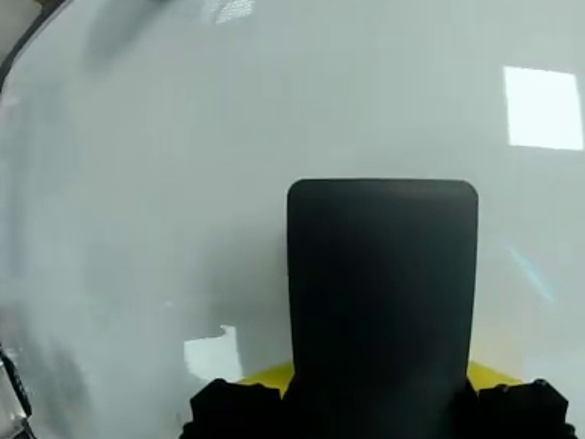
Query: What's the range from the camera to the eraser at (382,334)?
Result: ~7.8cm.
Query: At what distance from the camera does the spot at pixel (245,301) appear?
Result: ~12.7cm.
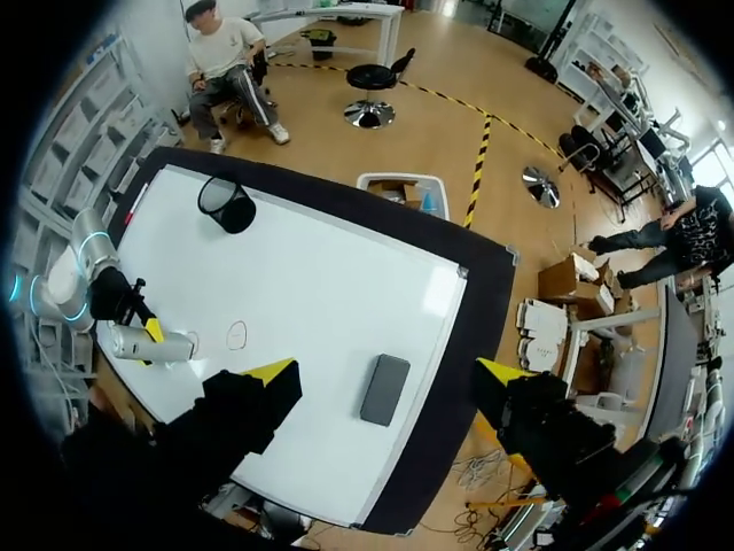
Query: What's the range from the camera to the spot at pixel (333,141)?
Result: ~143.8cm.
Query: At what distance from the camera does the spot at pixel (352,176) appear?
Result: ~137.3cm.
